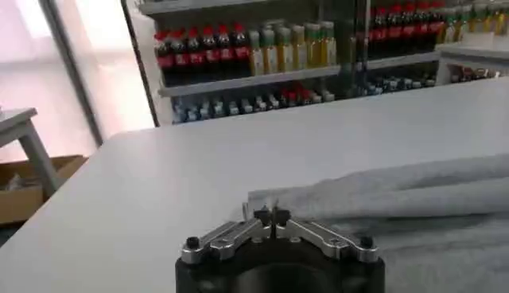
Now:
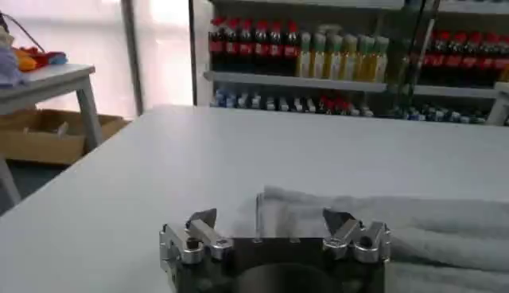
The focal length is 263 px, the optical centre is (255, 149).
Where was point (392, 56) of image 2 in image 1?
[339, 37]
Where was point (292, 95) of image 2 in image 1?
[253, 95]
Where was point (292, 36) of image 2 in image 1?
[240, 36]
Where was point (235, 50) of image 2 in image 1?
[185, 61]
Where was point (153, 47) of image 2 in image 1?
[99, 74]
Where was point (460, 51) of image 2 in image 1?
[398, 22]
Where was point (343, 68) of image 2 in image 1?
[296, 58]
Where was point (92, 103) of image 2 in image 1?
[41, 148]
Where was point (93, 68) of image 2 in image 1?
[34, 109]
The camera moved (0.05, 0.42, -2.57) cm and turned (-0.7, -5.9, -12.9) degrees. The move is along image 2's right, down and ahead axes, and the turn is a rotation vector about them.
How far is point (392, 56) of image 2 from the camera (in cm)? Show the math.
Match in image 1: (339, 37)
Lens distortion: small
With the camera's turn undone = (339, 37) rotated by (0.7, 5.9, 12.9) degrees = (395, 54)
Parallax in x = 395 - 392 = 3 px, too small to triangulate
Depth ≈ 121.0 cm
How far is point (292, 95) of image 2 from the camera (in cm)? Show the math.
Match in image 1: (253, 95)
Lens distortion: small
With the camera's turn undone = (253, 95) rotated by (0.7, 5.9, 12.9) degrees = (293, 95)
Parallax in x = 293 - 292 = 1 px, too small to triangulate
Depth ≈ 152.6 cm
